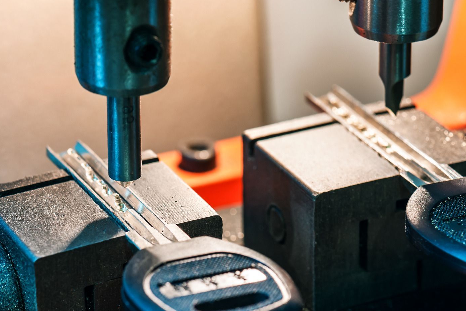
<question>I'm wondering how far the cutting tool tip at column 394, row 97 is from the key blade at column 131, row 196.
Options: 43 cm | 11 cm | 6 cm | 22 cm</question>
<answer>6 cm</answer>
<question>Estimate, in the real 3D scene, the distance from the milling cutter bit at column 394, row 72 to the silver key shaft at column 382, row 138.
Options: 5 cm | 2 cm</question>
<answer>2 cm</answer>
